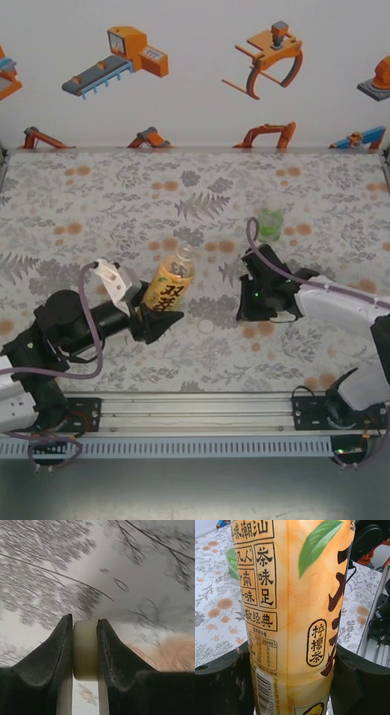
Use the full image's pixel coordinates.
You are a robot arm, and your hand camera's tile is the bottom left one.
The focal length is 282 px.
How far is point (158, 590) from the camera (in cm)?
13.7
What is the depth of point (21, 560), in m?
0.155
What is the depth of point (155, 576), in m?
0.134
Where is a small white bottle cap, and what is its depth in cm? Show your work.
Position in the image: (85, 651)
Endpoints: (85, 621), (85, 680)
Span in the image = 680 - 621 = 59 px
Physical span: about 2.9 cm
Depth = focal length * physical span / span in the image = 282 * 2.9 / 59 = 13.9 cm
